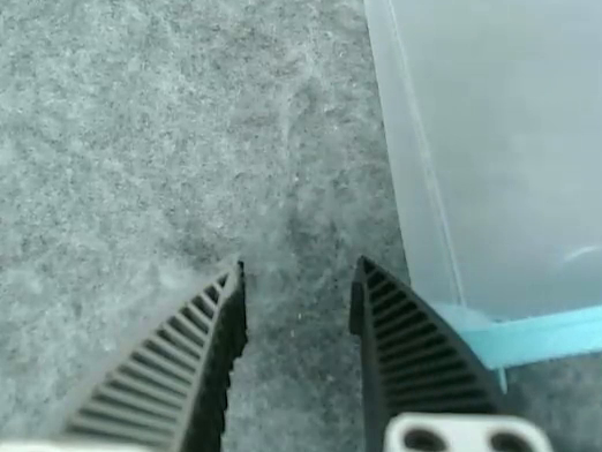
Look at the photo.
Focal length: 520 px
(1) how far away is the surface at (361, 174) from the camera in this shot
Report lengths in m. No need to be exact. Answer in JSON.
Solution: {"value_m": 0.16}
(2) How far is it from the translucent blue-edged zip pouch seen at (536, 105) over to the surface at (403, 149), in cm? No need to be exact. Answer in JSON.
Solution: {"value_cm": 4}
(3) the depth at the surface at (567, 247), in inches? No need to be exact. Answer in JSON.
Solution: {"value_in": 6}
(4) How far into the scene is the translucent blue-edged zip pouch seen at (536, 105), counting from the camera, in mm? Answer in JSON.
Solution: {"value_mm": 155}
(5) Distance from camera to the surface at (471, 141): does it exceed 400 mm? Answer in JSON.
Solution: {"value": false}
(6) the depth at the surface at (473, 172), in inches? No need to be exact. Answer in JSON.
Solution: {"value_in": 6}
